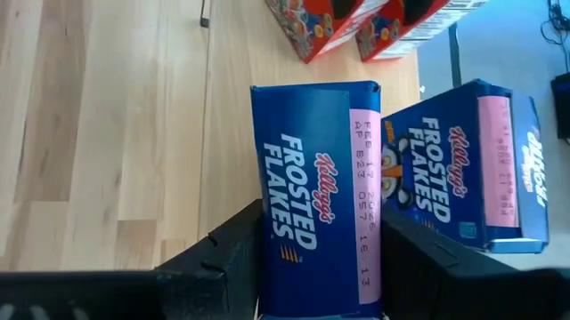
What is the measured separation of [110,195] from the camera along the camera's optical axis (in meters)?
0.300

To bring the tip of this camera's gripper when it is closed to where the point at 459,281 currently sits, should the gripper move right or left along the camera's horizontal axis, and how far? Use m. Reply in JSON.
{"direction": "right", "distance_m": 0.021}

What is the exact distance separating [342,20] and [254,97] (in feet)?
0.413

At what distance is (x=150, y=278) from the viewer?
0.116 feet

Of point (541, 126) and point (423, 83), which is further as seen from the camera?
point (541, 126)

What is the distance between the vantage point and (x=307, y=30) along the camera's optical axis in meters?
0.207

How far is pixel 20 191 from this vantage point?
273mm

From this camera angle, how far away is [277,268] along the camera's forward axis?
8.1 cm

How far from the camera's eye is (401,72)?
0.269 meters

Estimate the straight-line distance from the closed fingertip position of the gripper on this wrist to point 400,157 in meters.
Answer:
0.064

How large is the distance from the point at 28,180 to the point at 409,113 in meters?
0.343

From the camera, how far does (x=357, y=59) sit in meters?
0.254

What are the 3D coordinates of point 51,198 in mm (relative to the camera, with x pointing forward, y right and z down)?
(281, -236, 38)

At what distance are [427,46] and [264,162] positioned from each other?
198.7 centimetres

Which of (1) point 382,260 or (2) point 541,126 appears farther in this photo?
(2) point 541,126

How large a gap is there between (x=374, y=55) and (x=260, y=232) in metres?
0.205

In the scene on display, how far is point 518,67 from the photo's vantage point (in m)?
2.037

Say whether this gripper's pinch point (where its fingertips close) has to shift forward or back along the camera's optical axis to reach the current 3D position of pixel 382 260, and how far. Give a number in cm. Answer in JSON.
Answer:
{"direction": "back", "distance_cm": 2.3}

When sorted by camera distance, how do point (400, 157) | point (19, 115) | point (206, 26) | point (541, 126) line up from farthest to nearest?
point (541, 126), point (206, 26), point (19, 115), point (400, 157)

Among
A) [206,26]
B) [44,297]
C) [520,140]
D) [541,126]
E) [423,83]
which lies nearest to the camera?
[44,297]

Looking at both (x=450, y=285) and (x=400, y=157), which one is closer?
(x=450, y=285)

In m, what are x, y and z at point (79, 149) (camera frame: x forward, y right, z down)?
(0.296, -0.219, -0.011)

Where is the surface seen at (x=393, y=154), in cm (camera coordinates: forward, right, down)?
(15.4, 5.5, -0.3)

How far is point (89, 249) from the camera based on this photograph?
11.29 inches

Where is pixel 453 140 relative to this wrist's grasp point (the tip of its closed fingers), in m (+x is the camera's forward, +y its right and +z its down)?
(0.014, 0.059, -0.027)

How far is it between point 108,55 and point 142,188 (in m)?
0.153
